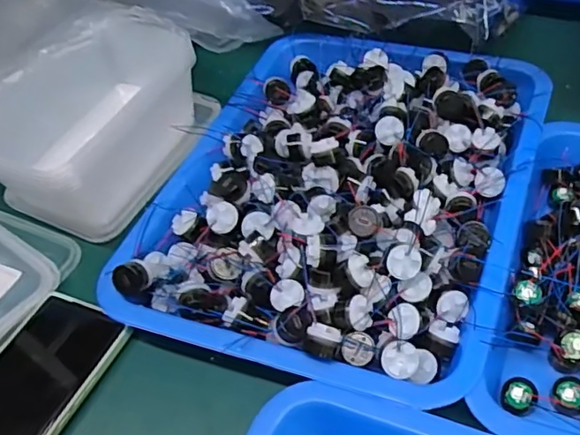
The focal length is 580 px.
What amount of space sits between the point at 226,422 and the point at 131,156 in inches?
8.22

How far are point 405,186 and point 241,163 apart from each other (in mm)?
136

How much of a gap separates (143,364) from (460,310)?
211 millimetres

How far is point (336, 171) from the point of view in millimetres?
417

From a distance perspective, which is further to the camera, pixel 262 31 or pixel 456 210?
pixel 262 31

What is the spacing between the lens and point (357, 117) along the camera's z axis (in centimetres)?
48.8

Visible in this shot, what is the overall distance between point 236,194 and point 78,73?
0.19 meters

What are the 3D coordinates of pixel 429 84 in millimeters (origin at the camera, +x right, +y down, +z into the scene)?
(117, -108, 466)

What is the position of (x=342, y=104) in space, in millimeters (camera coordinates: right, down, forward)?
(49, -97, 506)

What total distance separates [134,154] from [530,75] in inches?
12.56

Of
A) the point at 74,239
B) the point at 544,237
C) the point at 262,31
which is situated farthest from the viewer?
the point at 262,31

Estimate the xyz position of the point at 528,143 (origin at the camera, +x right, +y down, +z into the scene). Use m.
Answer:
(0.180, -0.055, 0.414)

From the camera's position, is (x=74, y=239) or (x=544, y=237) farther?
(x=74, y=239)

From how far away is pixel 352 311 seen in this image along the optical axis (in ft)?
1.11

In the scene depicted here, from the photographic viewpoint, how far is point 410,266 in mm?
344

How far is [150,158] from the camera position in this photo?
1.558 feet

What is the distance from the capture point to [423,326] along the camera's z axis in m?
0.34

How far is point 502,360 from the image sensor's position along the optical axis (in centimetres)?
34.2

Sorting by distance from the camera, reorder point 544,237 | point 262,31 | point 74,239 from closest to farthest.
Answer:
point 544,237 → point 74,239 → point 262,31

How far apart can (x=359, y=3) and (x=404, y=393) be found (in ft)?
1.33

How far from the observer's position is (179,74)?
1.561 feet

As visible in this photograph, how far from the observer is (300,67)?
21.36 inches
